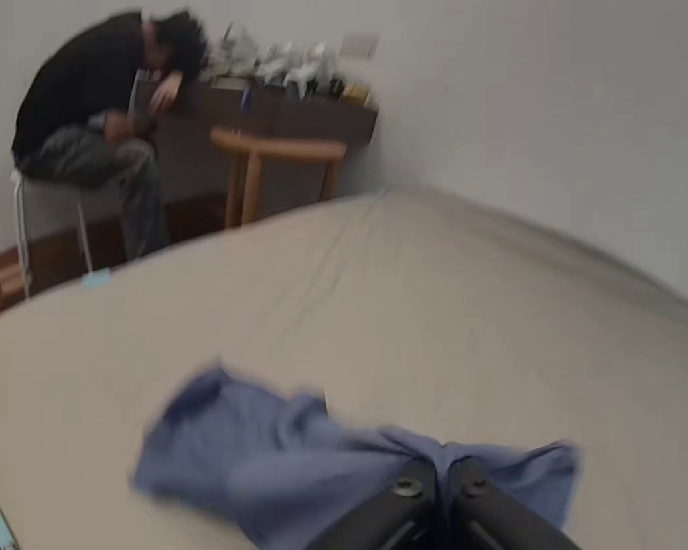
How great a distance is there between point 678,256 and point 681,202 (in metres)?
0.196

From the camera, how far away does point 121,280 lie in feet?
1.799

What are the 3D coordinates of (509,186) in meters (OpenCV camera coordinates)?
(0.595, -0.336, 1.268)

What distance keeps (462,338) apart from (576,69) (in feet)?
3.630

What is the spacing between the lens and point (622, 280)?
3.183 ft

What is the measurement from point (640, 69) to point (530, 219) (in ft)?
2.283

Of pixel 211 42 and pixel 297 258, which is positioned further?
pixel 211 42

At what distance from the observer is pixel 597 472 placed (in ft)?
1.092

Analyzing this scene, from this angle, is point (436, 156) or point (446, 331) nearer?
point (446, 331)

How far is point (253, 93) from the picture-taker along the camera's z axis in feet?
3.585

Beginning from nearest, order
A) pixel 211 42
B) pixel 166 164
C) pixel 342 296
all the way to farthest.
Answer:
pixel 342 296
pixel 211 42
pixel 166 164

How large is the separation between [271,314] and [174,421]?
9.51 inches

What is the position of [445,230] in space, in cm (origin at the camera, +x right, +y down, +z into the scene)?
(27.6, -12.5, 100.6)

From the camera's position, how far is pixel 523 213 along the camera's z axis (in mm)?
1261

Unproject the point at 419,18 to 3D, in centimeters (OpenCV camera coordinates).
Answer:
(23.8, -103.5, 128.2)

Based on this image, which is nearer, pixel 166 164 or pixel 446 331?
pixel 446 331

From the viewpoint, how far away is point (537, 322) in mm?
634

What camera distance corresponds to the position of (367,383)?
43.9 centimetres

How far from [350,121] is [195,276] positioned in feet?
3.172

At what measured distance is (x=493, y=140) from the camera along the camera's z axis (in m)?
1.257

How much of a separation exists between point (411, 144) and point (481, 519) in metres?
1.526

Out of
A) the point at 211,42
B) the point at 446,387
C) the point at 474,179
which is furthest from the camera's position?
the point at 211,42

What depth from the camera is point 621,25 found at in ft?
2.799
